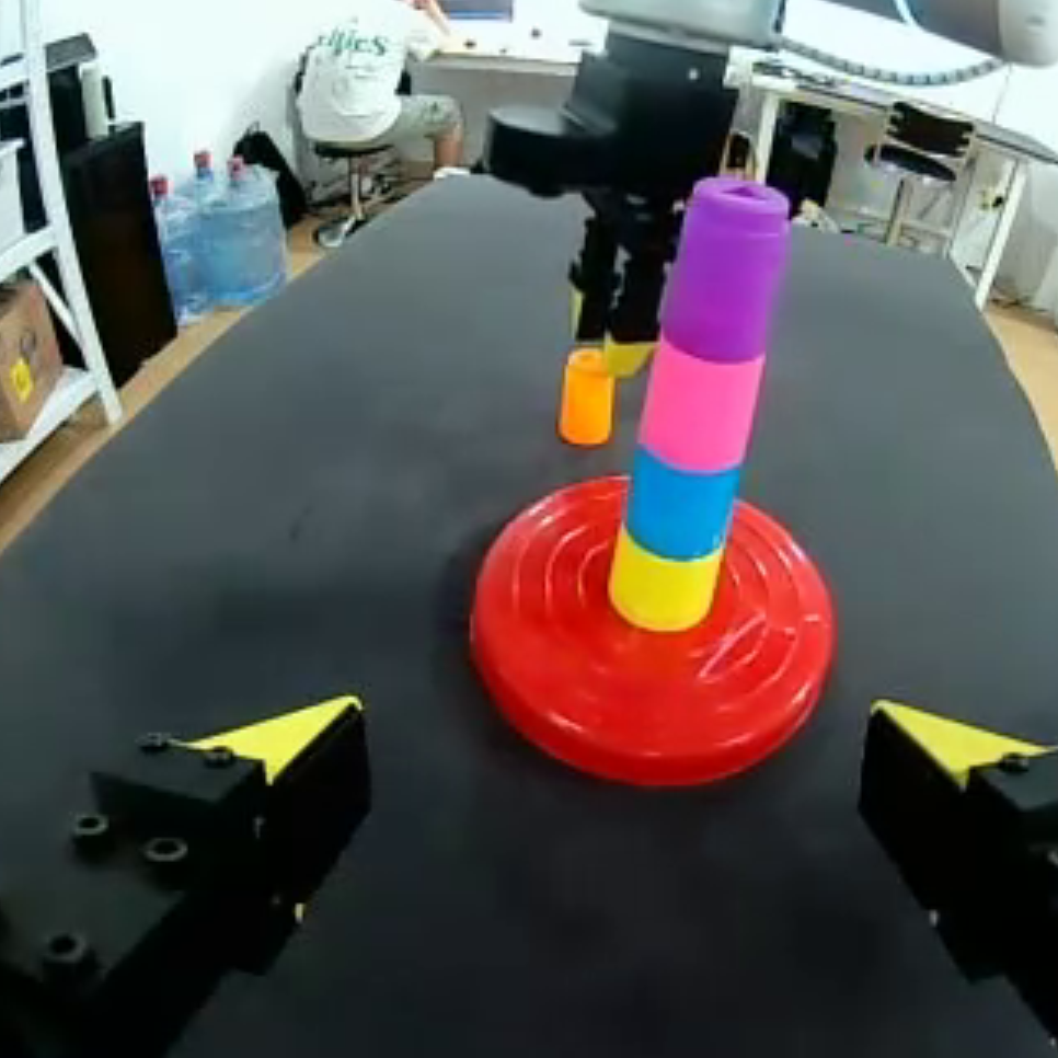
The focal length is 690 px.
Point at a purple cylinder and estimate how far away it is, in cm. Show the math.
Position in the image: (731, 248)
Edges: (677, 259), (776, 282)
Apparent size = √((776 - 677)² + (282 - 259)²) = 102 px
Real size ≈ 3.2 cm
Distance = focal length · real size / apparent size = 690 · 3.2 / 102 = 21.6 cm
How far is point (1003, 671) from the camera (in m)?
0.321
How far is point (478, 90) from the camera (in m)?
2.609
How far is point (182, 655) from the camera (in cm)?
27.8
